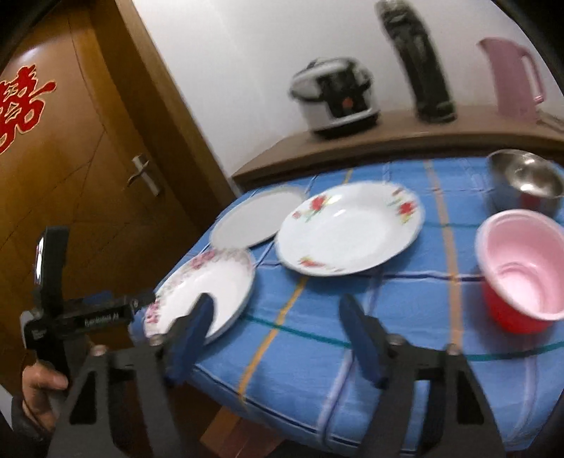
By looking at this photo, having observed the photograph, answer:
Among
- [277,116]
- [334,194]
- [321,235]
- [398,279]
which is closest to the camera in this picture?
[398,279]

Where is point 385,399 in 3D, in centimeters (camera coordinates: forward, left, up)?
(4.5, -3.3, -4.8)

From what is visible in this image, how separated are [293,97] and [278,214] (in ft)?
1.120

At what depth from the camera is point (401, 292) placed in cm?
16.5

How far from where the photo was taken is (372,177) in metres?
0.345

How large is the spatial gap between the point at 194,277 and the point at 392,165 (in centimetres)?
40.5

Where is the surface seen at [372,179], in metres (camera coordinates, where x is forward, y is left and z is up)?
(0.340, -0.170, 0.107)

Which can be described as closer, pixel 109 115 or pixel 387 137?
pixel 387 137

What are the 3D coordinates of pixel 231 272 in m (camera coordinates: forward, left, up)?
(0.292, 0.060, -0.044)

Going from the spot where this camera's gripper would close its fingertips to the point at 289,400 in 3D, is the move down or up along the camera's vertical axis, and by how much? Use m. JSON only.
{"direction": "down", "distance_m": 0.085}

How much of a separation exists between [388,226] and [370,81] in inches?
16.37

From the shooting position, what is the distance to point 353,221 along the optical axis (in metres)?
0.271

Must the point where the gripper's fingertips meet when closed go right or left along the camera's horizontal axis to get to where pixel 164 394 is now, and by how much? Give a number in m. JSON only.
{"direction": "left", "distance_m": 0.035}

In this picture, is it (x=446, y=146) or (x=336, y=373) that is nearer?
(x=336, y=373)

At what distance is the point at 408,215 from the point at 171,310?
33.1cm

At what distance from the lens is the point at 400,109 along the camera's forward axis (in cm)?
56.0

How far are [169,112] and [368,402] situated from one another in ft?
2.191

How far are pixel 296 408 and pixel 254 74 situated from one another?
1014mm

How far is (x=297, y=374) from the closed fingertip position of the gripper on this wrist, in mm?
74

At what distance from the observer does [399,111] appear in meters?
0.537

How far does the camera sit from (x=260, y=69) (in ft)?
2.268

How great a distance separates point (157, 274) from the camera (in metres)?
0.637

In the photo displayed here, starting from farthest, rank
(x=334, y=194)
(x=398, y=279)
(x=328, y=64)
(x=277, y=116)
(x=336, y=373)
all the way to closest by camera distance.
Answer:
(x=277, y=116), (x=328, y=64), (x=334, y=194), (x=398, y=279), (x=336, y=373)

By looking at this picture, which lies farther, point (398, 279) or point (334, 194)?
point (334, 194)

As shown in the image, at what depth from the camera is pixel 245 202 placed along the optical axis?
48.3cm

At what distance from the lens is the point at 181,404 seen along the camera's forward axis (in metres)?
0.596

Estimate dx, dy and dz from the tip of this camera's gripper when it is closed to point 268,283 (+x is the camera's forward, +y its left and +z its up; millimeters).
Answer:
(124, 9, -14)
